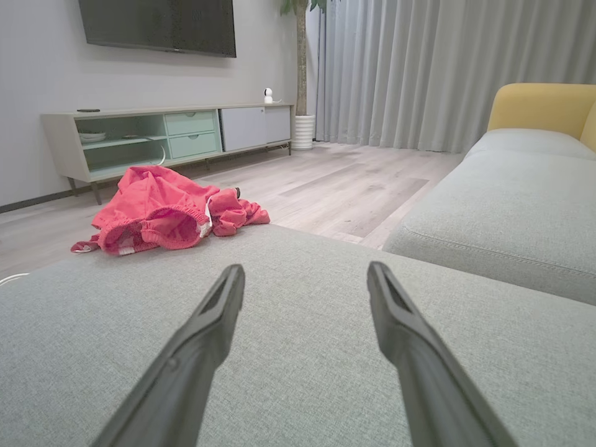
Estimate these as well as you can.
Which of the point at (383, 161) and the point at (362, 176) is at the greater distance from the camera?
Answer:
The point at (383, 161)
please estimate depth for the point at (62, 255)
I need it in metres.
Answer:
1.26 metres
depth of the point at (296, 64)
I need it in metres.
Answer:
3.61 metres
